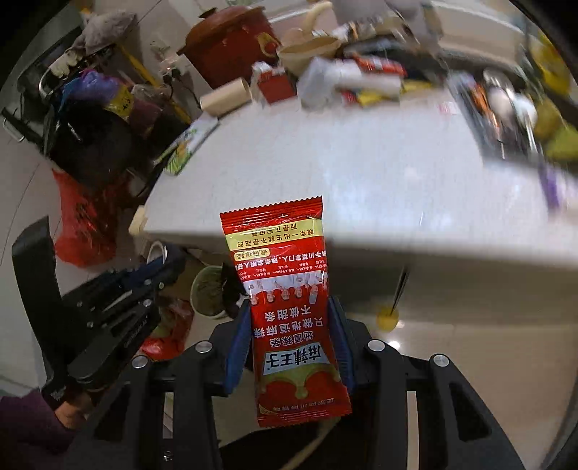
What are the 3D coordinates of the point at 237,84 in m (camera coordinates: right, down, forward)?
(-0.100, -0.311, 0.321)

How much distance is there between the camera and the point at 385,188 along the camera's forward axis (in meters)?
0.178

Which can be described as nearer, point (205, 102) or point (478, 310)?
point (205, 102)

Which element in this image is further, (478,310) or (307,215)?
(478,310)

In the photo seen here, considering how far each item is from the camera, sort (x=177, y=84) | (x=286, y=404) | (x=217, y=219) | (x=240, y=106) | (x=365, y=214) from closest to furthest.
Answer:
(x=286, y=404), (x=365, y=214), (x=217, y=219), (x=240, y=106), (x=177, y=84)

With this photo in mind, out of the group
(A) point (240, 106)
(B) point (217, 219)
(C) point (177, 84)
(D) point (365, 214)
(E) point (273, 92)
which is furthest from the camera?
(C) point (177, 84)

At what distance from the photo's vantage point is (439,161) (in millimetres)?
165

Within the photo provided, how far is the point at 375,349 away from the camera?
72mm

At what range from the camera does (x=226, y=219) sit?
117 millimetres

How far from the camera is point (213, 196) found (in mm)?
266

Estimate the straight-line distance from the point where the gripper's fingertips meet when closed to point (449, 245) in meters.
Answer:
0.129

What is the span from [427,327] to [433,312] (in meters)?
0.067

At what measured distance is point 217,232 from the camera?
0.242 metres

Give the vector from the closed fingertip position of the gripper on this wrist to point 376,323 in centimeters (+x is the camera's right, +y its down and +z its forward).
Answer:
(33.9, 25.4, 68.0)

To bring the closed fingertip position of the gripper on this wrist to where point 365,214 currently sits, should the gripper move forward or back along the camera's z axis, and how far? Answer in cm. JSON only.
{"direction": "forward", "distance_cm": 4.7}

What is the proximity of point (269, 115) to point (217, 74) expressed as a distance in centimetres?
24.6

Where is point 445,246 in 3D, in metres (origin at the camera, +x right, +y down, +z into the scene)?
(0.120, -0.004, 0.143)

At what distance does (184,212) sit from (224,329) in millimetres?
239

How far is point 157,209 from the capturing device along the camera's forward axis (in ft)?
1.066

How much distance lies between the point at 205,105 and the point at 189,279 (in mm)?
1069

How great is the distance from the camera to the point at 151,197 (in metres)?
0.356

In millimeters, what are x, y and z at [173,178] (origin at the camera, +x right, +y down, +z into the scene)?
(-211, -129, 344)

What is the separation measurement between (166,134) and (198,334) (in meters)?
1.035

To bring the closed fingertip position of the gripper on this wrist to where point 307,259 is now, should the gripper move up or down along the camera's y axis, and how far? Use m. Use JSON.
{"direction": "up", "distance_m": 0.032}

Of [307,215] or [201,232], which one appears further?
[201,232]

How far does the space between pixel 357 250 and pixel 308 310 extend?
9.2 cm

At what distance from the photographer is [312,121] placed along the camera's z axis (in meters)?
0.256
